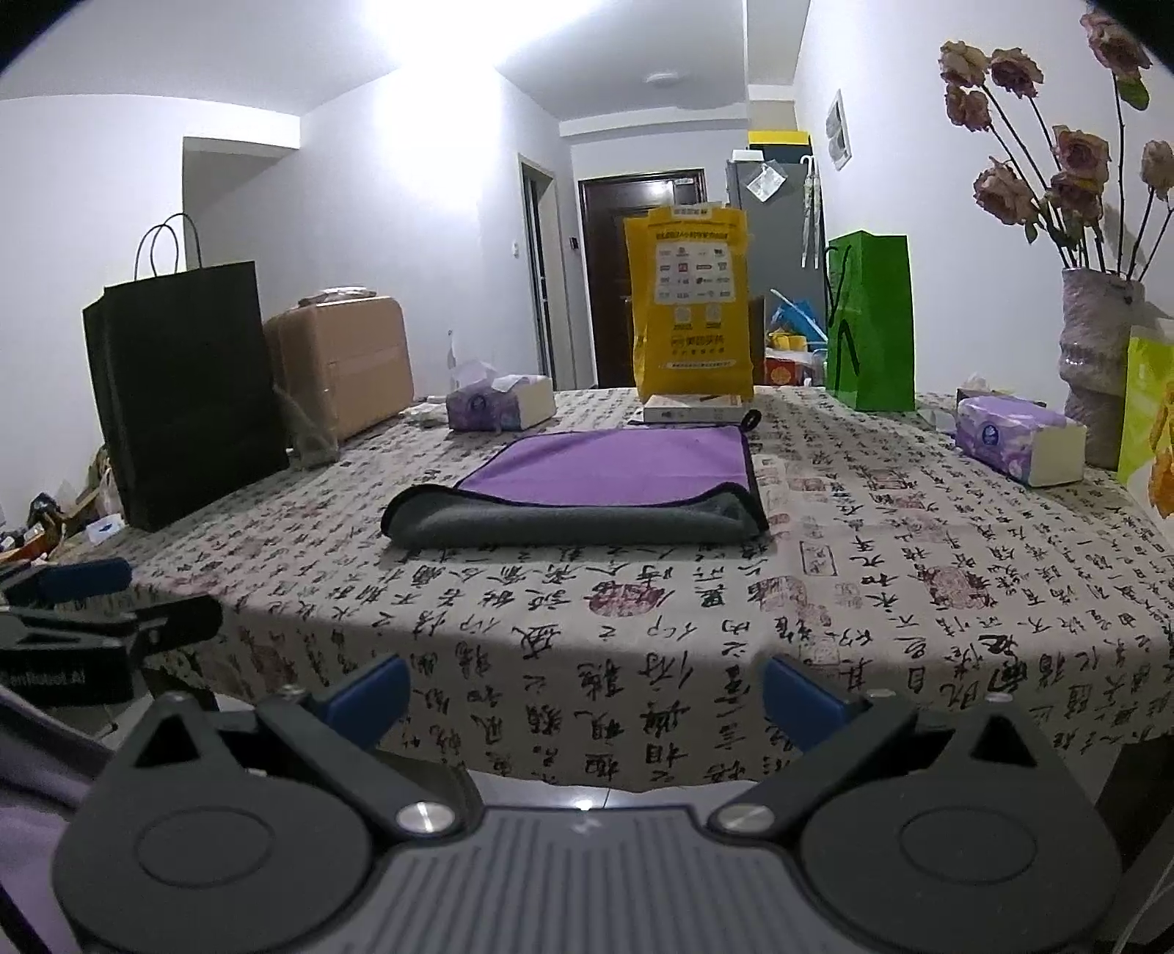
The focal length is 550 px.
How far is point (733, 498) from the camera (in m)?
0.37
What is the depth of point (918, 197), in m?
1.16
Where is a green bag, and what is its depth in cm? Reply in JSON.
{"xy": [870, 326], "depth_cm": 66.0}
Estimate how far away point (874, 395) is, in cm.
69.6
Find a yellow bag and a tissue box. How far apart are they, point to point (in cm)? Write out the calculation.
Yellow bag: pixel (687, 253), depth ≈ 69.5 cm
Tissue box: pixel (515, 402), depth ≈ 72.4 cm
Difference in the image plane ≈ 32.4 cm
Depth difference = 72.4 − 69.5 = 2.9 cm
Straight-line distance = √(difference in the image plane² + depth difference²) = √(32.4² + 2.9²) = 32.5 cm
